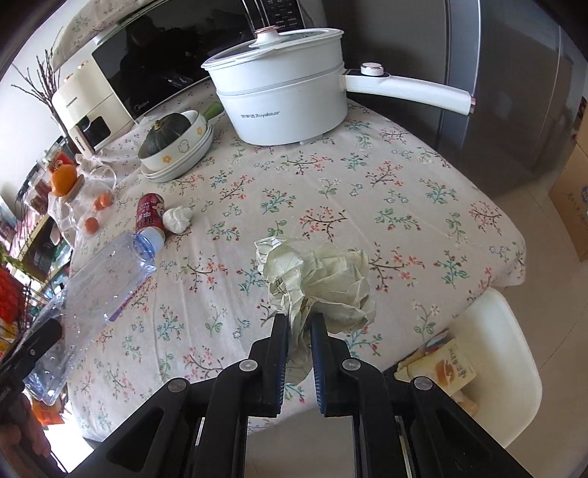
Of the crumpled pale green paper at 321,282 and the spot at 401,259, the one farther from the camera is the spot at 401,259.
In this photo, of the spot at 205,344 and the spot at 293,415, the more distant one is the spot at 205,344.
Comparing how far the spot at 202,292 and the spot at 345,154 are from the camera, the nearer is the spot at 202,292.
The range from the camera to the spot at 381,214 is 260 millimetres.
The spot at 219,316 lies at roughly 238 millimetres from the camera.
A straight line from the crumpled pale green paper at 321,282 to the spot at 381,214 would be 173 millimetres long.
